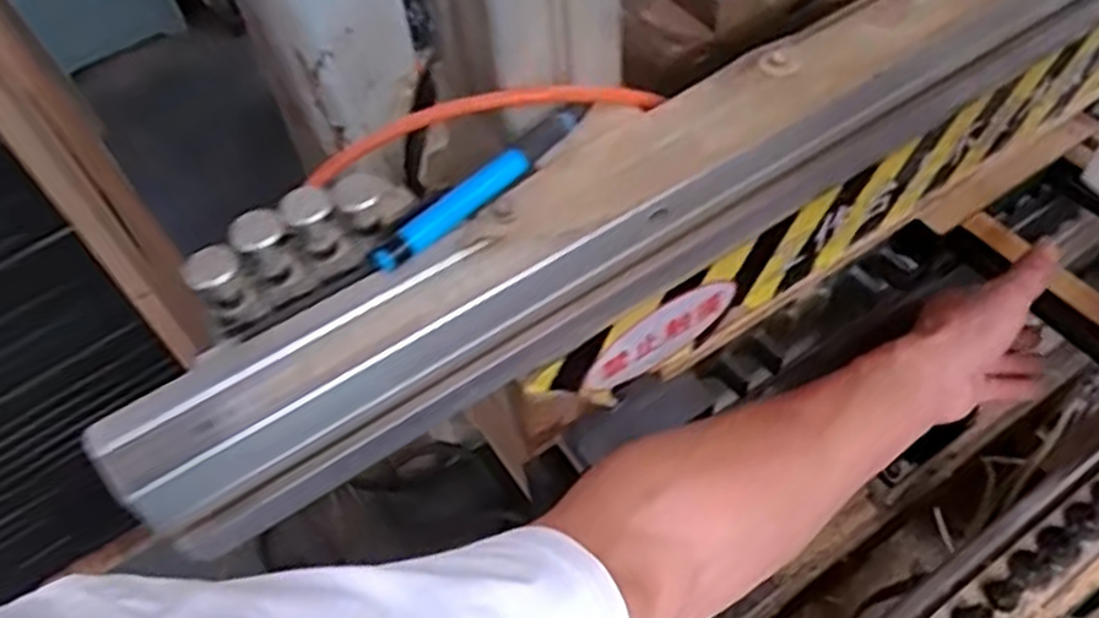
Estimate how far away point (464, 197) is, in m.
0.358
